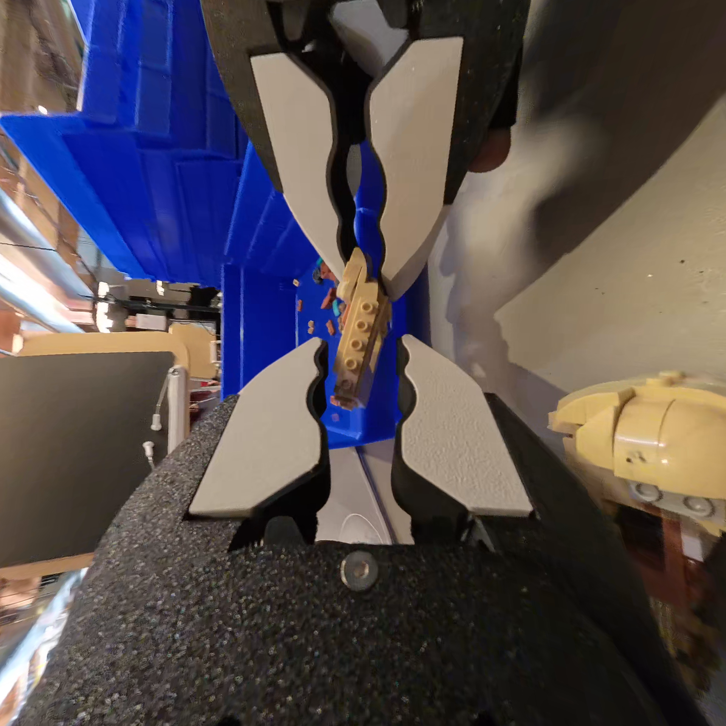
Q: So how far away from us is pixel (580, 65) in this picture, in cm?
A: Approximately 12.4 cm.
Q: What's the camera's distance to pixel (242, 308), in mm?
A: I'd say 416 mm.
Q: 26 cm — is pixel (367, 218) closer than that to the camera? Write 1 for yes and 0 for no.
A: 1
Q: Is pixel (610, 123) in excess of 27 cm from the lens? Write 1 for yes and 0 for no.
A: 0
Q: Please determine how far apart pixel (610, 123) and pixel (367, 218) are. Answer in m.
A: That's roughly 0.116 m.
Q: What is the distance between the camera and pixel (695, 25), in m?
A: 0.095 m.
